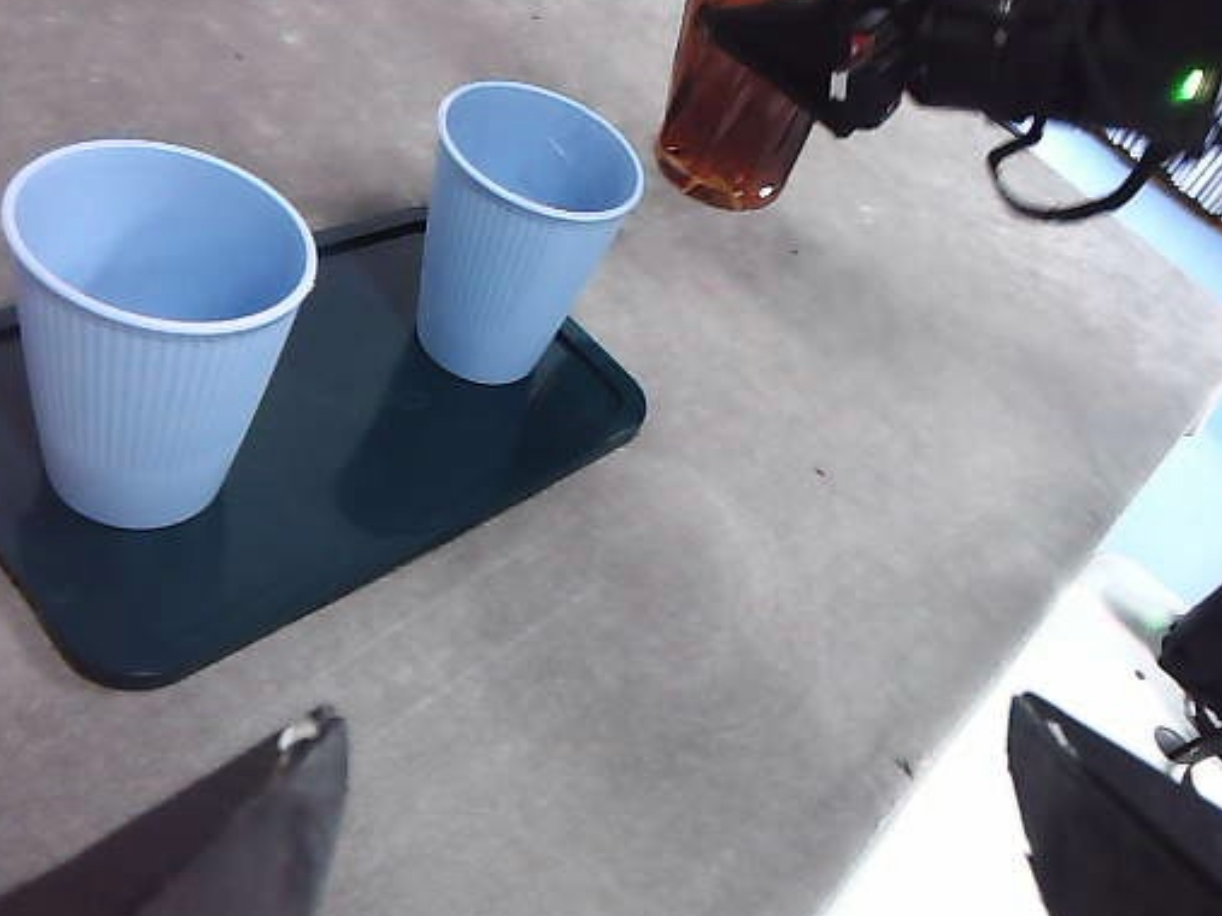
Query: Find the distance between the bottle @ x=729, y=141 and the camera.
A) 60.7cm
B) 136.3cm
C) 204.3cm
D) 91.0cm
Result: A
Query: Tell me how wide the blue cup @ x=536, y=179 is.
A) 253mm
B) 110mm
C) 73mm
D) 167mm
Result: C
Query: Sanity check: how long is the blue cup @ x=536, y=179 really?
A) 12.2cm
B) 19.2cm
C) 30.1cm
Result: A
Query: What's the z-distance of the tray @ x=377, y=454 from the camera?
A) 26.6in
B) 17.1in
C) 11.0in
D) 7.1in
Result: B
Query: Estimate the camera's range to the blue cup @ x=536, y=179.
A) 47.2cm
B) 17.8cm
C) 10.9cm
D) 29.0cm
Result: A
